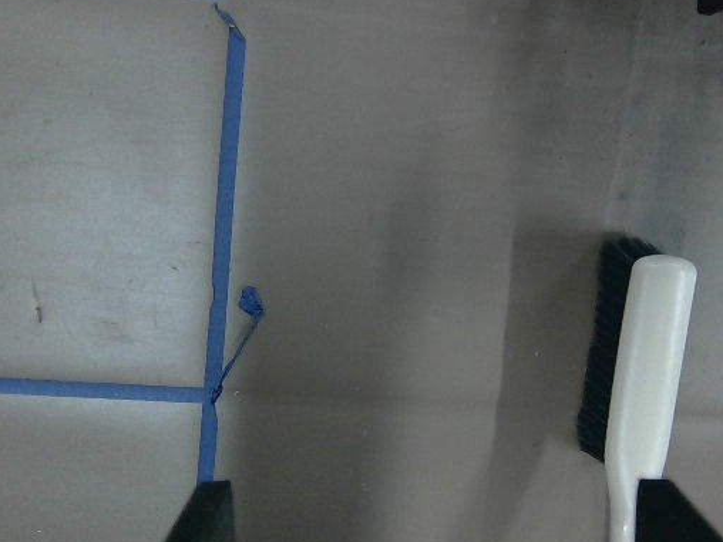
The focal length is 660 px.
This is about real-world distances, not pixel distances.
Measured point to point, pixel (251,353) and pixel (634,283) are twenty-three centimetres apart.
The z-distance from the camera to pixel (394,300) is forty-one centimetres.
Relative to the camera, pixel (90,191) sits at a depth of thirty-eight centimetres.
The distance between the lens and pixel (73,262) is thirty-nine centimetres.
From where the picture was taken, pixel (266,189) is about thirty-nine centimetres away.
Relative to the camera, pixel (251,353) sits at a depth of forty-one centimetres.
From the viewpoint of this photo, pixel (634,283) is thirty-seven centimetres away.
